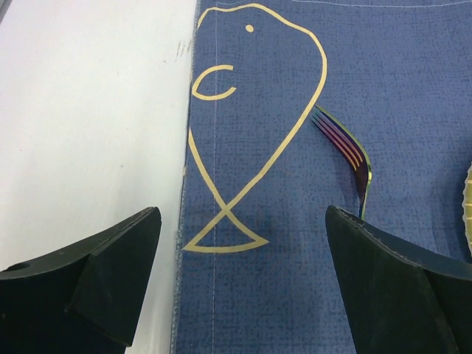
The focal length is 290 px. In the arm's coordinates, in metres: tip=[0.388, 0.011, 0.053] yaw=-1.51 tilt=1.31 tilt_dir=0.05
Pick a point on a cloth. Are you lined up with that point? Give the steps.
Cloth: at (397, 88)
Where the gripper would land if lowered straight down: (241, 230)
Error right in the image ≈ 0.121 m
Error up in the image ≈ 0.112 m
Image right, in the arm's axes = (cos(yaw), sin(yaw)) = (cos(-1.51), sin(-1.51)) = (0.061, -0.998)
Image up, in the arm's axes = (-sin(yaw), cos(yaw)) = (0.998, 0.061)
Move = error right × image right + error up × image up = 0.121 × (0.061, -0.998) + 0.112 × (0.998, 0.061) = (0.119, -0.114) m
New position = tip + move = (0.388, 0.011) + (0.119, -0.114) = (0.507, -0.103) m
Length of the move = √(0.119² + (-0.114)²) = 0.165 m
Lined up (within 0.02 m)? 0.165 ≥ 0.02, so no
